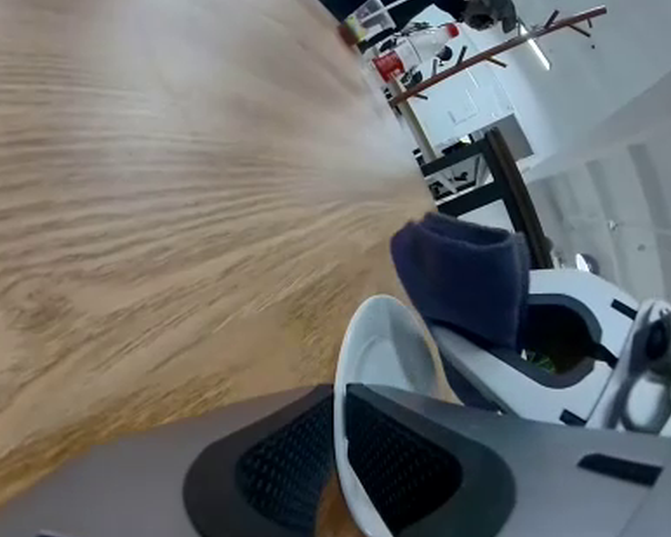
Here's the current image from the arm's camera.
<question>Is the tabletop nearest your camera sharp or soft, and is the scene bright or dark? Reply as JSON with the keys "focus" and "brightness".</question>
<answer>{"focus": "soft", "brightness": "bright"}</answer>
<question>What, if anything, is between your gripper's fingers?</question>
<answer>A white plate or shallow dish</answer>
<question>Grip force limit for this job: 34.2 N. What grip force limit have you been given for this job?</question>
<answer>The grip force limit for this job is 34.2 N.</answer>
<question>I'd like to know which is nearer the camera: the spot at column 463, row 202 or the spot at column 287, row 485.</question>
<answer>spot at column 287, row 485</answer>
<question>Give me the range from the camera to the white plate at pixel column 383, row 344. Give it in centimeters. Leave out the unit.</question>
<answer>15.5</answer>
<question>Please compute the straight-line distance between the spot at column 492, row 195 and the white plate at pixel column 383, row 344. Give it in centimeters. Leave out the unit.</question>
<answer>76.2</answer>
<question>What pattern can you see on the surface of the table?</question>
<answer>Wood grain</answer>
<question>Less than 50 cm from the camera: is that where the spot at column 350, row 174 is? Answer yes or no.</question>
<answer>yes</answer>
